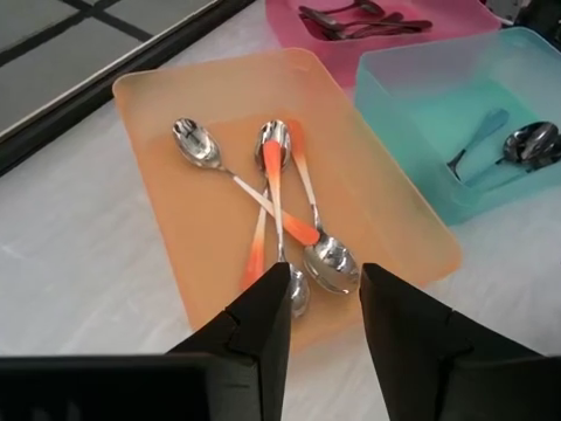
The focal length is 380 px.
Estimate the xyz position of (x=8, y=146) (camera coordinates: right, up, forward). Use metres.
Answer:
(-0.226, 0.053, 0.318)

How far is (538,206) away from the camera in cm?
37.6

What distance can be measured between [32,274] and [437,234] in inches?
11.67

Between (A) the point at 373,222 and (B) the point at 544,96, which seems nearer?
(A) the point at 373,222

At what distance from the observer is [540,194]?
38.6 cm

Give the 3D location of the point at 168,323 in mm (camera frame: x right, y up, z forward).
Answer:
(-80, -81, 271)

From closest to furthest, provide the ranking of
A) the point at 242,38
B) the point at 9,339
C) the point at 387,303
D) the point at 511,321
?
the point at 387,303 → the point at 9,339 → the point at 511,321 → the point at 242,38

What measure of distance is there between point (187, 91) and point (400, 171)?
0.651ft

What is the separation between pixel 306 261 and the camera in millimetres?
297

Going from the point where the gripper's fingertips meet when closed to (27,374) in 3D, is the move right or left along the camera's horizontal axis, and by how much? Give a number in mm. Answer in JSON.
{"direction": "left", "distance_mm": 37}

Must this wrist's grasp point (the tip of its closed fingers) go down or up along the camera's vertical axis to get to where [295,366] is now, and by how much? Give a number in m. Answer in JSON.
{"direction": "down", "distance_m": 0.089}

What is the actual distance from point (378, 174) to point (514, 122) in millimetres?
248

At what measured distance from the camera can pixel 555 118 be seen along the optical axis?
0.44 metres

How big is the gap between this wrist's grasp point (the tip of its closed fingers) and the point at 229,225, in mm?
217

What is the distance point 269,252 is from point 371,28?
365mm

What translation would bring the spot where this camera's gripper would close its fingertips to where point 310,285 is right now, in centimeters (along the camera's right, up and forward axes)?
(1.0, -3.9, 18.7)

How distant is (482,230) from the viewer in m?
0.35

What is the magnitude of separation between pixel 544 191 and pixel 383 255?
0.21 meters

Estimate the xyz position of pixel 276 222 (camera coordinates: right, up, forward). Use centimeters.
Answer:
(-0.3, -1.0, 31.7)

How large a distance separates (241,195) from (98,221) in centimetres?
11.8

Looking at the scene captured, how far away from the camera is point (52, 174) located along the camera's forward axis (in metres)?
0.33

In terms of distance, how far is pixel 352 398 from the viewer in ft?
0.84

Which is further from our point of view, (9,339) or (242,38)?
(242,38)

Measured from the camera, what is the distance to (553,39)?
54.2 centimetres

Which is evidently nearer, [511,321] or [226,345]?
[226,345]

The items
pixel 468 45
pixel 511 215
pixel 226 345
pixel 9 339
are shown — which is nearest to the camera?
pixel 226 345

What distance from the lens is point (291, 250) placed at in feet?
1.01
